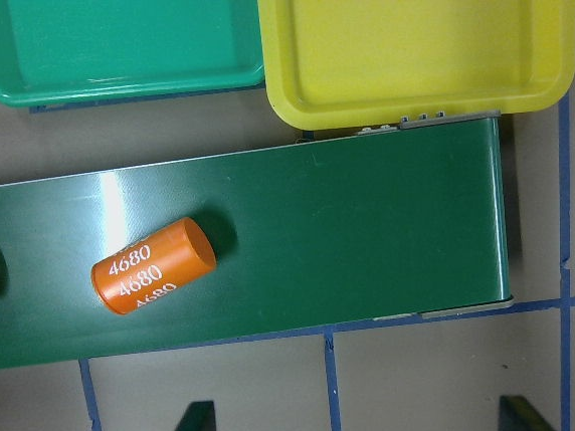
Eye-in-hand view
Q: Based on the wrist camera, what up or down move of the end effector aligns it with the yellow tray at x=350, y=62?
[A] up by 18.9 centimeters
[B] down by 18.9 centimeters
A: [A]
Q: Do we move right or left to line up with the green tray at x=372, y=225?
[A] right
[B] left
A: [A]
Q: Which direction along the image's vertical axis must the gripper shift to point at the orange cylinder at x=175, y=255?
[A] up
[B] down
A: [A]
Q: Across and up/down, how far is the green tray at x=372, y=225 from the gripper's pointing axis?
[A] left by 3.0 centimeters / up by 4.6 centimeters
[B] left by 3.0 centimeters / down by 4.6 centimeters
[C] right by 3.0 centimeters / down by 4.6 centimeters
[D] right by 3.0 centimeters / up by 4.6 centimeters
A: [D]
